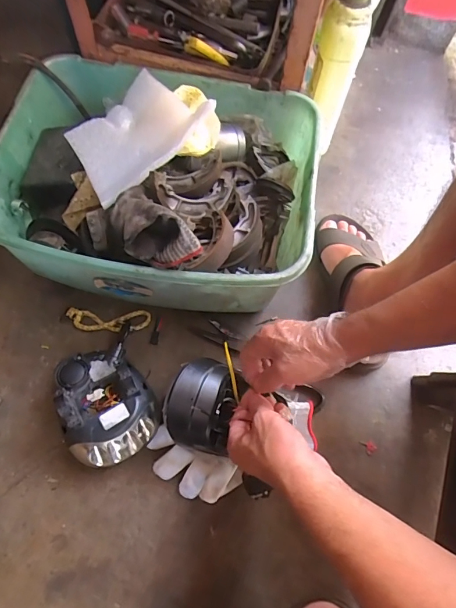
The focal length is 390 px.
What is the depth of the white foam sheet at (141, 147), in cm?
50.9
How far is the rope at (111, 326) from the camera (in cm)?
57.1
